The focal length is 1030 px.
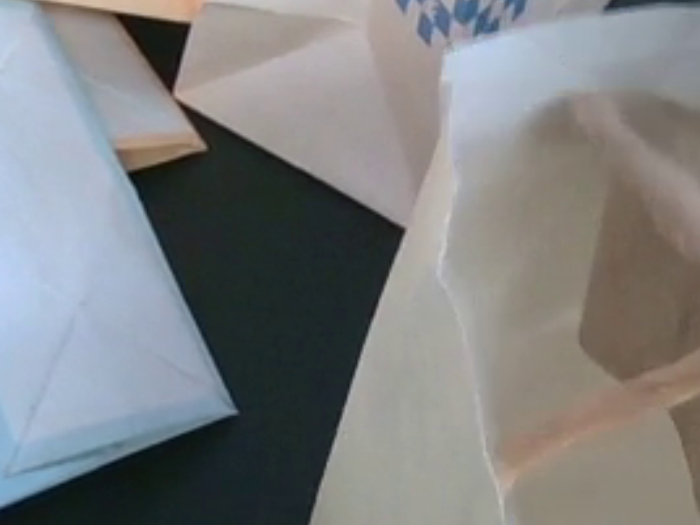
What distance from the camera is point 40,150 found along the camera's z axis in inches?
16.58

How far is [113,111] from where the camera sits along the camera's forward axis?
1.584 feet

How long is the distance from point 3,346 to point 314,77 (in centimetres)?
20.2

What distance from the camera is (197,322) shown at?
1.460 feet

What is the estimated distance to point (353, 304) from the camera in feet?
1.524

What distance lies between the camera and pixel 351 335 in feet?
1.489

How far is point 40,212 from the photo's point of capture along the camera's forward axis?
15.86 inches

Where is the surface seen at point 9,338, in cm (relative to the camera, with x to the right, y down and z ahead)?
(-11.7, 2.7, 36.4)

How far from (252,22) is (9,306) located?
0.597 ft

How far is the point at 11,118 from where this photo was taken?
42.2 cm

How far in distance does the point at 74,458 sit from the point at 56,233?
91mm

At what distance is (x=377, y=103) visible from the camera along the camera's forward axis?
18.94 inches

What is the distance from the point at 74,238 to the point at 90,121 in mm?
67

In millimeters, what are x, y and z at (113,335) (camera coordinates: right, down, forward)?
(-88, 28, 394)

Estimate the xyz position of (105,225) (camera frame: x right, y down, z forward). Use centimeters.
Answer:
(-9.7, -1.4, 42.2)

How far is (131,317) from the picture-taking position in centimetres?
40.5

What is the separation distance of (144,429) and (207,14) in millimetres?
198

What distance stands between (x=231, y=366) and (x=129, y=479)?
0.064m
